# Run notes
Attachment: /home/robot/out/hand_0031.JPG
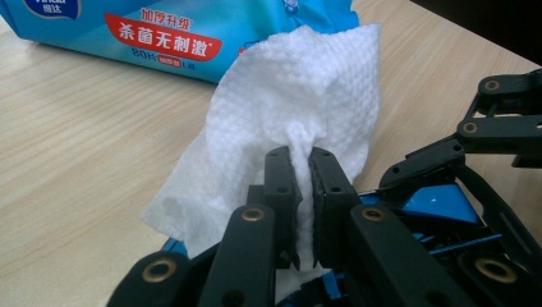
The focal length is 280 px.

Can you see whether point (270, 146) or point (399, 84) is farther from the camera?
point (399, 84)
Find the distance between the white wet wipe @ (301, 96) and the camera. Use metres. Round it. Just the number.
0.09
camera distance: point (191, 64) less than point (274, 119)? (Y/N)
N
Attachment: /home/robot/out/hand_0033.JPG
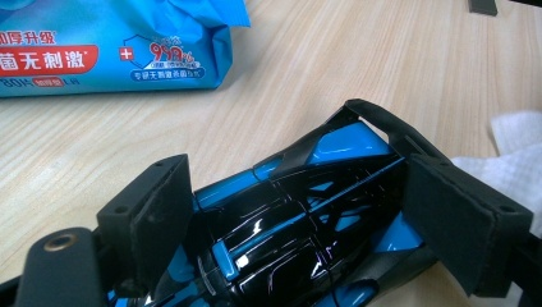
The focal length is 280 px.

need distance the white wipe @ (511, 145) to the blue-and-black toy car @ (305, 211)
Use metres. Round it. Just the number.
0.14
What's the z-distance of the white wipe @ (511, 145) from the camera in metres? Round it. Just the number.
0.15
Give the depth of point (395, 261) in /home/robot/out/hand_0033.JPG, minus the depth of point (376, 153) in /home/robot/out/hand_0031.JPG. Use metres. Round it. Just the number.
-0.08
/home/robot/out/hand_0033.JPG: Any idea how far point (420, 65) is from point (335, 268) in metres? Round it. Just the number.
0.17
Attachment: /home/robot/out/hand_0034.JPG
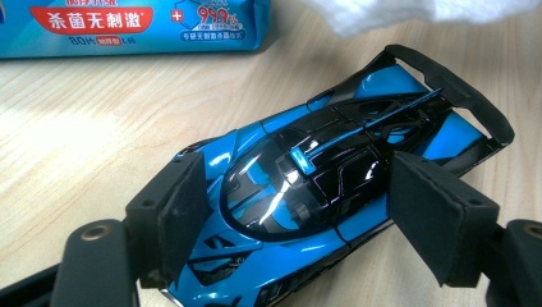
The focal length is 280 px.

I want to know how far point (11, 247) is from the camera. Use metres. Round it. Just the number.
0.11
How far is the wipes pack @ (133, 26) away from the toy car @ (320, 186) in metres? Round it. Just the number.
0.14
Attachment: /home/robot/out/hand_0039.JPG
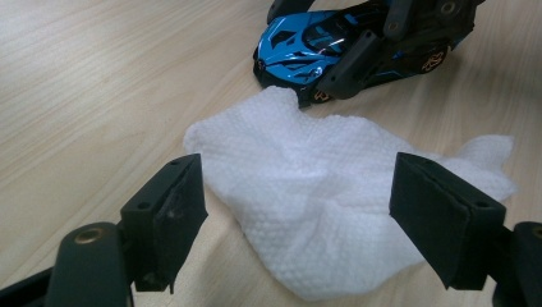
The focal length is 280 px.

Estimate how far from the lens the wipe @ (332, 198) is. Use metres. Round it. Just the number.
0.13
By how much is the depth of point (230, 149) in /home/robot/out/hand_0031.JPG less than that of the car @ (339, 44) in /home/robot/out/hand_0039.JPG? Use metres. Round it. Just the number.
0.08
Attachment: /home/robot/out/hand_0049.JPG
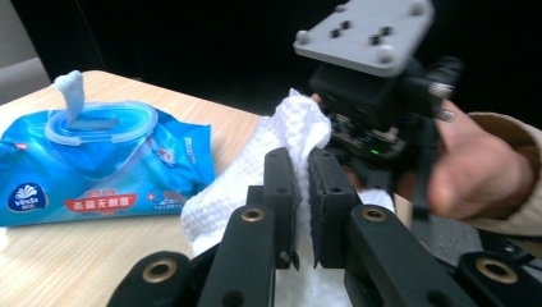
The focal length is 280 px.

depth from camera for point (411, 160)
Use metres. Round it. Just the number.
0.14
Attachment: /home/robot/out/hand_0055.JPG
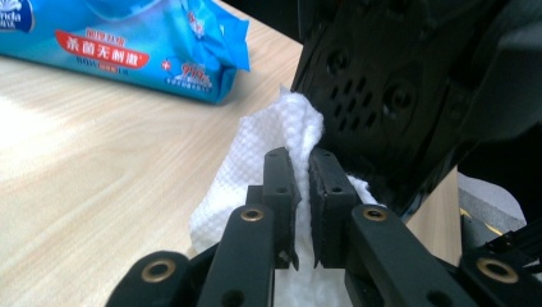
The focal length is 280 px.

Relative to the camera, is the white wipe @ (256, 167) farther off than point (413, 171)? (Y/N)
Y
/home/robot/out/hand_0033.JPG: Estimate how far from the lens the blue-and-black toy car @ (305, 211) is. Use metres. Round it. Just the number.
0.08
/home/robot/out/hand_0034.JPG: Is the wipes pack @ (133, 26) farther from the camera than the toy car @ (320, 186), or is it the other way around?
wipes pack
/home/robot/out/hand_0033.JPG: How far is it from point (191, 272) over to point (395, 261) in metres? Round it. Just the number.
0.06
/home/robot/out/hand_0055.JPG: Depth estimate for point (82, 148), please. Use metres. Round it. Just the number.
0.18
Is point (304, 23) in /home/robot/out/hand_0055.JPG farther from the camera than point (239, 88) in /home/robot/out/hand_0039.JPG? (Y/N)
N
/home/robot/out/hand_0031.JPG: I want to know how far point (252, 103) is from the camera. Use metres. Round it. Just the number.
0.09
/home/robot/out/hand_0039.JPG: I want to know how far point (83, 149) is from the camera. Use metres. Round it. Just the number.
0.15
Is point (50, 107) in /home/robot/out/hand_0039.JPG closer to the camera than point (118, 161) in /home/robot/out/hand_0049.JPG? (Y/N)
Y
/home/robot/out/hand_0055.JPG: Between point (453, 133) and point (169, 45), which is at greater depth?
point (169, 45)
